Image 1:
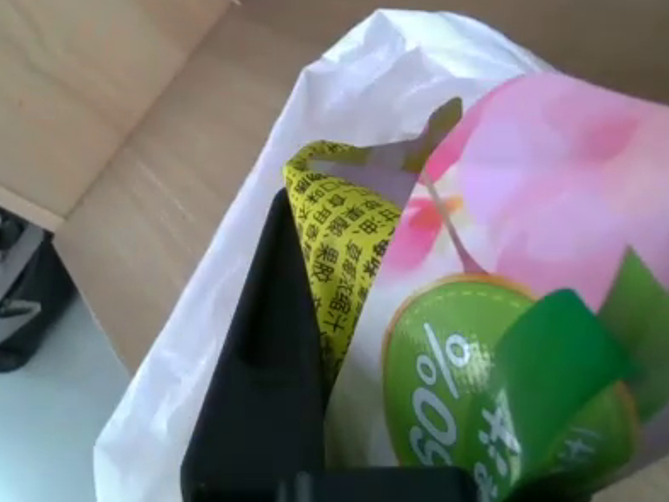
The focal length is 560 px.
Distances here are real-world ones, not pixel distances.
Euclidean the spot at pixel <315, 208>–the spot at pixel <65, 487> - 157.7cm.
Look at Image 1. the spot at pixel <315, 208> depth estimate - 9.6cm.
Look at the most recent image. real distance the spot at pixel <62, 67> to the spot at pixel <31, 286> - 124.2cm.
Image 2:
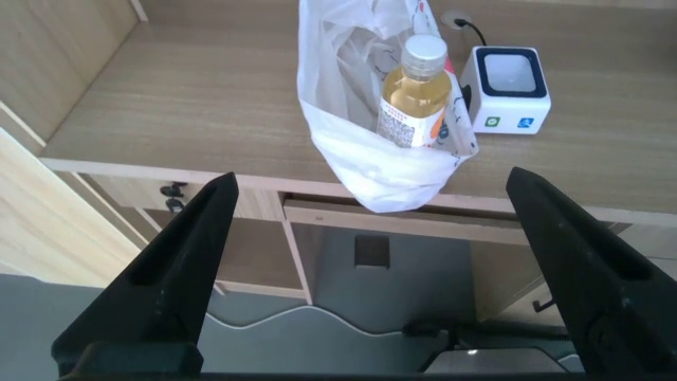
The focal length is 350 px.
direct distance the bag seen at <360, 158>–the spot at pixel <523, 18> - 52.0cm.
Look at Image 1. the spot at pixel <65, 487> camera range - 137.9cm.
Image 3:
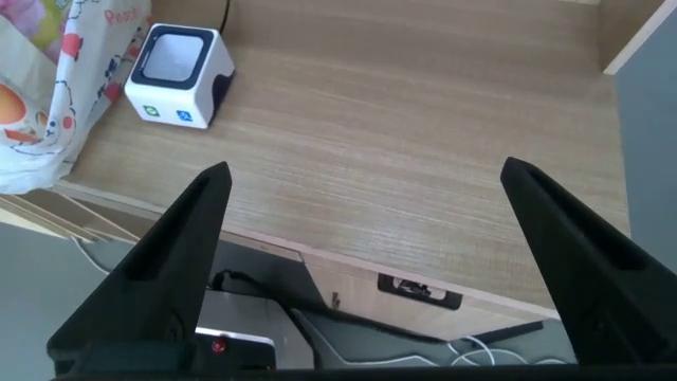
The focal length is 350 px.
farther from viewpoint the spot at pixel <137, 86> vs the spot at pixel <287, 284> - The spot at pixel <287, 284>.
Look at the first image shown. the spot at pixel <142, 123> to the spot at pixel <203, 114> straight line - 9.1cm.
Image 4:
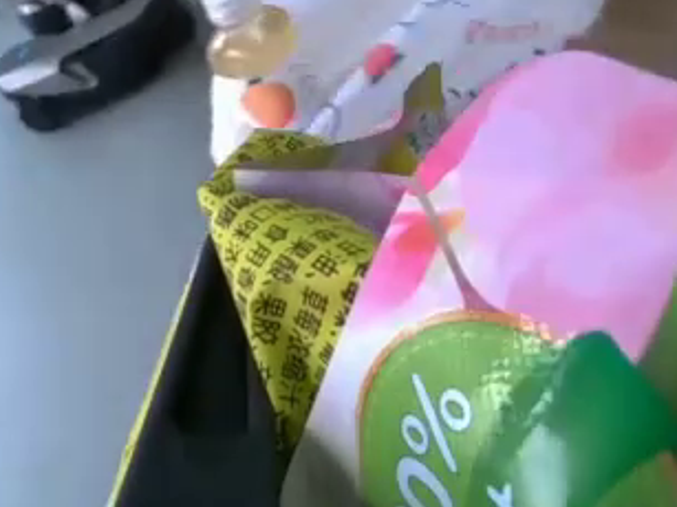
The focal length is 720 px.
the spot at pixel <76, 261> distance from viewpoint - 166.0cm.
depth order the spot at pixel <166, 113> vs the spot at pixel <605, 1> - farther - The spot at pixel <166, 113>.
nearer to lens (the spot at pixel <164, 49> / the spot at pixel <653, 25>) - The spot at pixel <653, 25>.
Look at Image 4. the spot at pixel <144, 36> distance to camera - 196.5cm.
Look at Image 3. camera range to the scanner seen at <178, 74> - 41.2cm.
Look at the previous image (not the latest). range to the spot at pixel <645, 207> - 115.7cm.
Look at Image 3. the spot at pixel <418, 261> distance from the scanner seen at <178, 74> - 35.5cm.
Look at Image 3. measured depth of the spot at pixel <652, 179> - 119.8cm.
